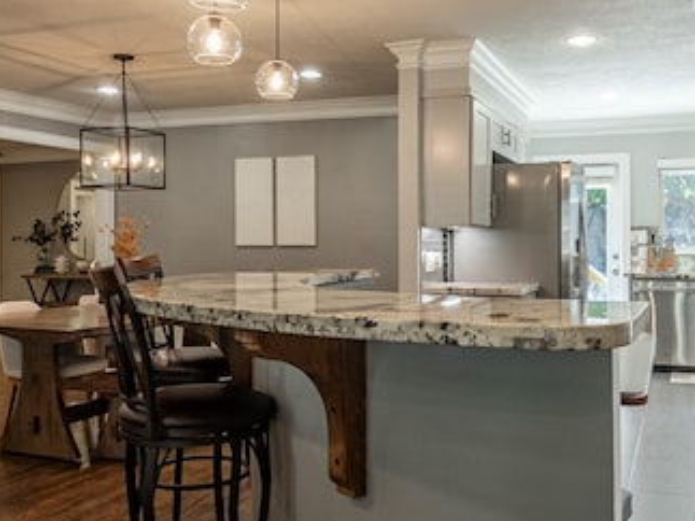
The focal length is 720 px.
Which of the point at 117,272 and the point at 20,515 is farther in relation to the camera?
the point at 20,515

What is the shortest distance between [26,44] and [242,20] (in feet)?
5.06

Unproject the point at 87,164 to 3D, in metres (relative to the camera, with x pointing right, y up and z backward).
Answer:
(-1.83, 0.68, -5.26)

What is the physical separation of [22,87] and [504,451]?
572 centimetres

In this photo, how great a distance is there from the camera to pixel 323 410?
1.89 meters

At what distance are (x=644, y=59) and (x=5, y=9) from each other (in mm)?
3955

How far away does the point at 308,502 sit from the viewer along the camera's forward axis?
198cm

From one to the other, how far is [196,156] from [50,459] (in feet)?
12.4

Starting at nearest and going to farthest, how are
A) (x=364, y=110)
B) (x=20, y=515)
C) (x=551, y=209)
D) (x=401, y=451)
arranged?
1. (x=401, y=451)
2. (x=20, y=515)
3. (x=551, y=209)
4. (x=364, y=110)

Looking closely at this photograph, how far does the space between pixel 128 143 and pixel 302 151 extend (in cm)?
209

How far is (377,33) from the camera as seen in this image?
14.3 feet

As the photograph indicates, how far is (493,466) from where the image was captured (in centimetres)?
157

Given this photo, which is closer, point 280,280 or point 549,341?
point 549,341

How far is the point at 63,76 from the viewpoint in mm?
5696

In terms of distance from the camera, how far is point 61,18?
4155mm

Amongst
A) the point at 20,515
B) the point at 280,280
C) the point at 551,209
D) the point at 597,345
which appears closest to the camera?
the point at 597,345

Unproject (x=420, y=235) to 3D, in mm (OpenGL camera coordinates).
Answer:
(493, 165, -4715)

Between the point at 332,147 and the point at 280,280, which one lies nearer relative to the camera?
the point at 280,280

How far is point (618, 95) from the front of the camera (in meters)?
5.95

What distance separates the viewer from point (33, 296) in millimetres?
9544

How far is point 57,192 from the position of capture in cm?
974

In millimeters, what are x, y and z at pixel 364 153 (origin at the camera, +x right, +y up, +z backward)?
(173, 981, -6583)

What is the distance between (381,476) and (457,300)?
46cm
